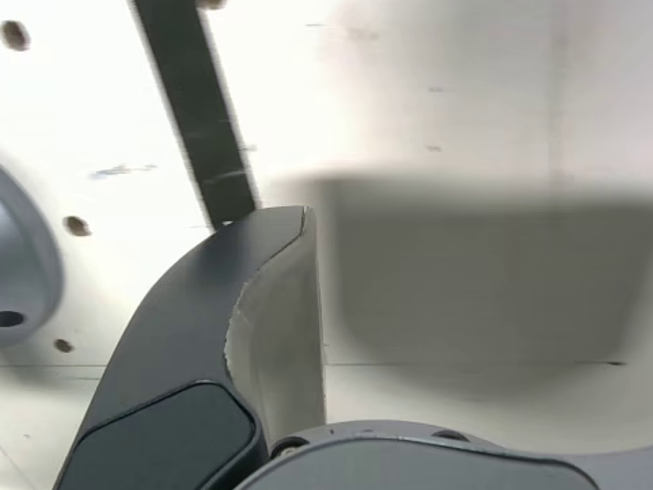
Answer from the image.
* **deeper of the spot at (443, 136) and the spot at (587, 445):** the spot at (587, 445)
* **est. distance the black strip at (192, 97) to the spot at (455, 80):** 8 centimetres
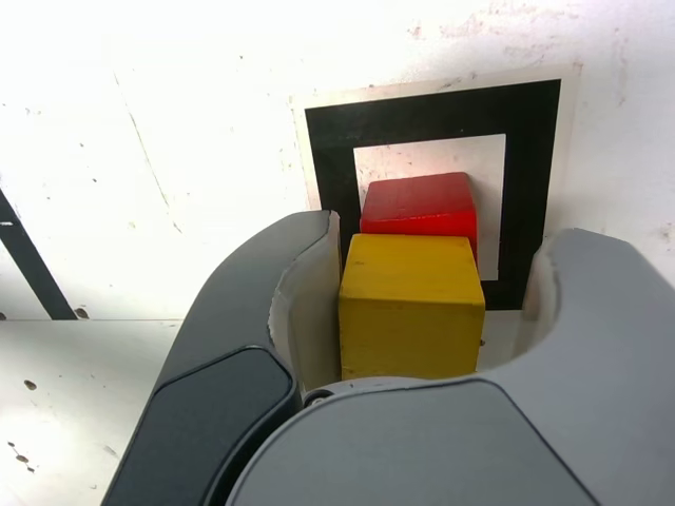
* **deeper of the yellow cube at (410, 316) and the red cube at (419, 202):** the red cube
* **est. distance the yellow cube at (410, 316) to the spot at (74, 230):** 20 centimetres
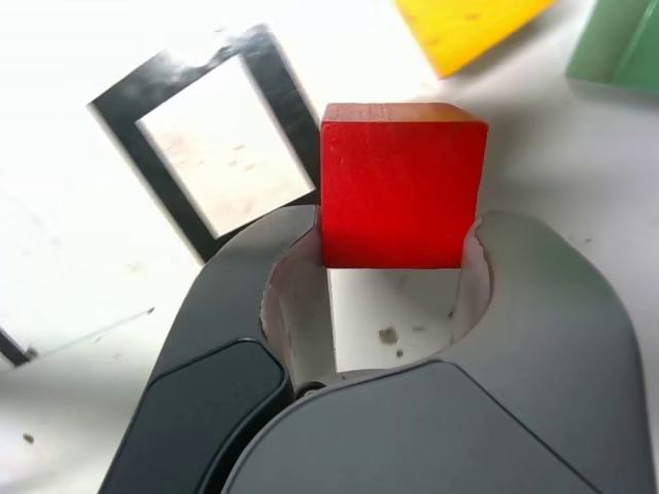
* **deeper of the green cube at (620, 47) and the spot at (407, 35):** the spot at (407, 35)
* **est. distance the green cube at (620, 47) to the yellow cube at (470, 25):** 5 centimetres
